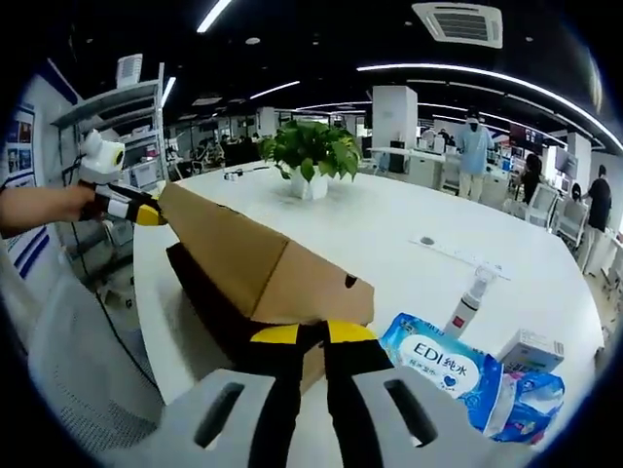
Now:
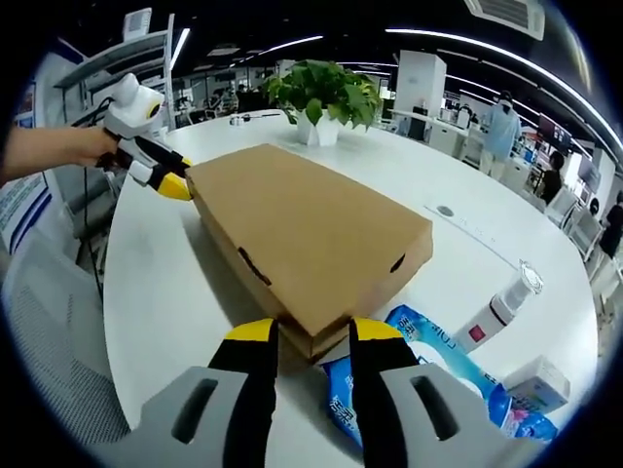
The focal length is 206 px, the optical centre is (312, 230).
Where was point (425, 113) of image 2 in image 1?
[402, 146]
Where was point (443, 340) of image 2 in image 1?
[434, 331]
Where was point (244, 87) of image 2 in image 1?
[227, 136]
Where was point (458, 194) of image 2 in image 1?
[437, 223]
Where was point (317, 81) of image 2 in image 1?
[307, 140]
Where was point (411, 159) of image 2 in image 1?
[393, 199]
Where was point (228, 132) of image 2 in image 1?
[224, 186]
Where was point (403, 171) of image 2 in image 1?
[388, 212]
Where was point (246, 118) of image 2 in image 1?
[239, 172]
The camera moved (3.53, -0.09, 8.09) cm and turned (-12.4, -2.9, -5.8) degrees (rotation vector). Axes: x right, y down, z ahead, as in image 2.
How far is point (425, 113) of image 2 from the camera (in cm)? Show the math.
In image 1: (402, 146)
Lens distortion: too large to triangulate
Depth by eye ≈ 385.2 cm
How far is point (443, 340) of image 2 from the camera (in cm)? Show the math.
In image 1: (434, 331)
Lens distortion: too large to triangulate
Depth by eye ≈ 13.4 cm
